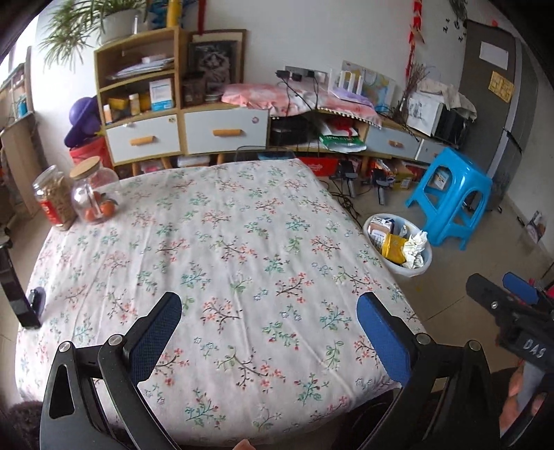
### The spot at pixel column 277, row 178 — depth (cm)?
52.4cm.

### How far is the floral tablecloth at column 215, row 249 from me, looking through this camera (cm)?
35.0cm.

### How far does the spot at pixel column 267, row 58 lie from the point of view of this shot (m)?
0.847m.

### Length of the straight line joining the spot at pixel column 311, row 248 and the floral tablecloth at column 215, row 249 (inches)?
6.6in.

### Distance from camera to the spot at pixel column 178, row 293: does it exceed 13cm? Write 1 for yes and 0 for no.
1

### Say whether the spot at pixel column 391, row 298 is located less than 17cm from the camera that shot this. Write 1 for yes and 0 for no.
0

